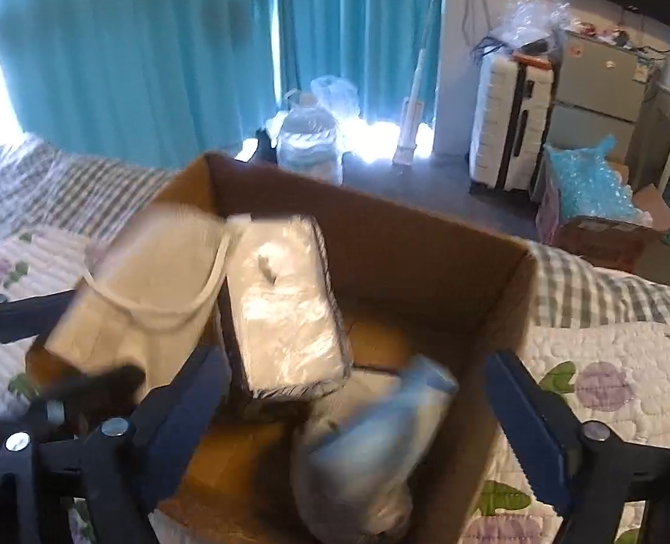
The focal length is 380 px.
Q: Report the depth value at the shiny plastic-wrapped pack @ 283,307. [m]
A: 0.157m
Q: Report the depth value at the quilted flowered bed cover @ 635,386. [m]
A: 0.194m
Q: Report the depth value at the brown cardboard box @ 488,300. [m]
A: 0.222m
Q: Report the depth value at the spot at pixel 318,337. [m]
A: 0.156m
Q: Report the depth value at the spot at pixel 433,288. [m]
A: 0.237m
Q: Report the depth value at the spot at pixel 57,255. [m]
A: 0.350m
